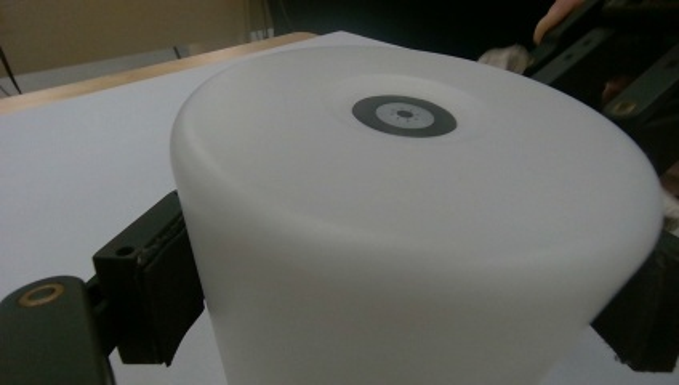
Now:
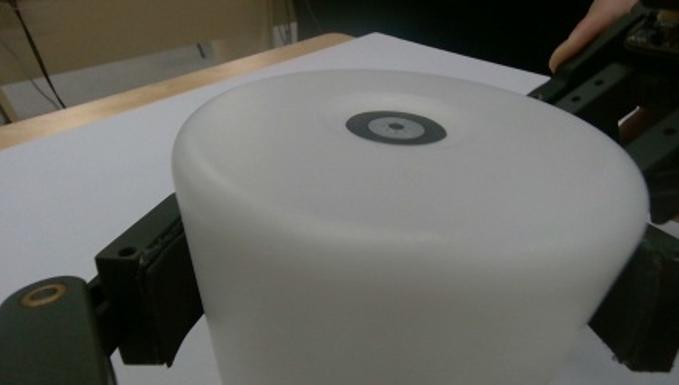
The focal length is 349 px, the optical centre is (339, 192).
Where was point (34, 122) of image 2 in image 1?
out of view
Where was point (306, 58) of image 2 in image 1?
[269, 52]
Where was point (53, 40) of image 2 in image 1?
[19, 40]
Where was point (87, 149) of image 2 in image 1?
[33, 131]
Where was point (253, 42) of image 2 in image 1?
[231, 46]
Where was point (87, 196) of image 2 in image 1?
[28, 173]
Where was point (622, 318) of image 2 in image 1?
on the gripper
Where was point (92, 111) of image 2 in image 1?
[46, 99]
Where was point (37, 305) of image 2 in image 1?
on the gripper
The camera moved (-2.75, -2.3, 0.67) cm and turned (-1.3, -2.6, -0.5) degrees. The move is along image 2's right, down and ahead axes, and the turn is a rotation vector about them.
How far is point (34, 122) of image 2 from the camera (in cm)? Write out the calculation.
Same point in image 1: out of view, so can't triangulate
Estimated depth: about 35.7 cm
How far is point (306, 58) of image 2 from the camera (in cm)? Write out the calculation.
Same point in image 1: (269, 52)
Lens distortion: small
With the camera's turn undone = (269, 52) rotated by (1.3, 2.6, 0.5) degrees = (286, 43)
Disparity in x = 286 - 306 = -20 px
Pixels from centre = 286 - 339 = -53 px
Depth = (focal length * move right - pixels from centre * move ahead) / disparity = (349 * (-2.75) - (-53) * 0.67) / (-20) = (-959.75 - (-35.51)) / (-20) = -924.24 / (-20) = 46.2 cm
